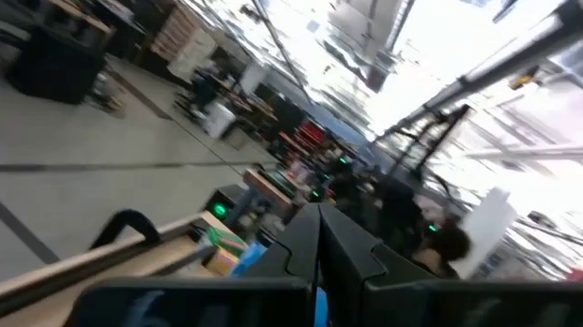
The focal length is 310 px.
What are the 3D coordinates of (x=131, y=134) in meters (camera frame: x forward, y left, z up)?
(3.511, 1.842, 0.337)

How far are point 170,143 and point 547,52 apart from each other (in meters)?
3.93

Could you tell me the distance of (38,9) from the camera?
3001 millimetres

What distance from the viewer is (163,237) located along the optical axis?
63.7 centimetres

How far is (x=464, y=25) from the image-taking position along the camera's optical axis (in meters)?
2.65

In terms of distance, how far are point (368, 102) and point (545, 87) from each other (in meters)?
2.39

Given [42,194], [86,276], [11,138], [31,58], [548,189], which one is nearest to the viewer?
[86,276]

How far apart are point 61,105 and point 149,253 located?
3.22 metres

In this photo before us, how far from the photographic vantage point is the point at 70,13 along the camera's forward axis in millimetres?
3080

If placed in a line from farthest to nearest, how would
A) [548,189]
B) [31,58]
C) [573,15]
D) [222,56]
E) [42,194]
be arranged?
[222,56], [548,189], [31,58], [42,194], [573,15]

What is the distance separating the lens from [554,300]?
3.6 centimetres

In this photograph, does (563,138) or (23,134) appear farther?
(563,138)

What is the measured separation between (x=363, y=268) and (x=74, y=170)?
2.72 metres

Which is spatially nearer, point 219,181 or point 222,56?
point 219,181

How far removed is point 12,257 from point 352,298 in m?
1.88

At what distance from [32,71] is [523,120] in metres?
5.16

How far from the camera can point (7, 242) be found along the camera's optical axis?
142.6 cm

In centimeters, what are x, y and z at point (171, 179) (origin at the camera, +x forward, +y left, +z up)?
(319.0, 125.8, -16.7)

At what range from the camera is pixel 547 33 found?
152.4 cm

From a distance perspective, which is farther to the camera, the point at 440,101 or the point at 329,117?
the point at 329,117

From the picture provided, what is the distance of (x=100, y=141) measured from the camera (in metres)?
2.90

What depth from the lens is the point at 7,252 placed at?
4.527ft

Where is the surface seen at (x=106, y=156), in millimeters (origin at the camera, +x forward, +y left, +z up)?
(2722, 1658, 59)
